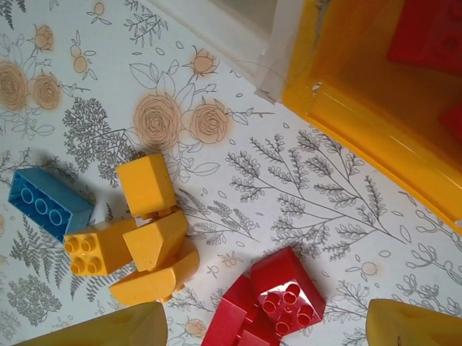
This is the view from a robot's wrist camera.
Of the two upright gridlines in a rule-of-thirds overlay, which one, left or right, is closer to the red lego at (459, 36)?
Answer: right
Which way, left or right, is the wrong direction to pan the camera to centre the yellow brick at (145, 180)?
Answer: right
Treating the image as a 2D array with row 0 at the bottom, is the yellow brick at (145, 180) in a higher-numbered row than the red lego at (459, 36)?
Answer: no
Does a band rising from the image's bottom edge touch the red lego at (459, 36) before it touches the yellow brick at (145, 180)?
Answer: no
